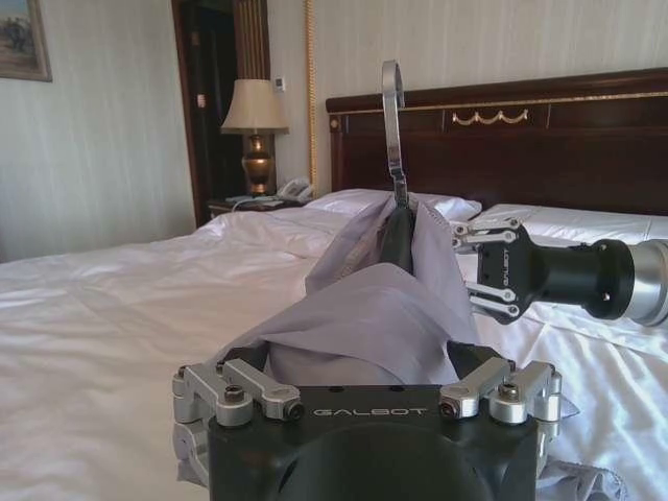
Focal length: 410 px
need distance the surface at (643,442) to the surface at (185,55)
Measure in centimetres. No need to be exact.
approx. 385cm
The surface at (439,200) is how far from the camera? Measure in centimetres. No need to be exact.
approx. 192cm
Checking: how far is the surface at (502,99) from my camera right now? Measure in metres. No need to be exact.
approx. 1.82m
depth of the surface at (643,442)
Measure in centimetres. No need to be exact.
approx. 53cm
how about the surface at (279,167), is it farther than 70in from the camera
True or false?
true
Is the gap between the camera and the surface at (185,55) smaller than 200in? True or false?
true
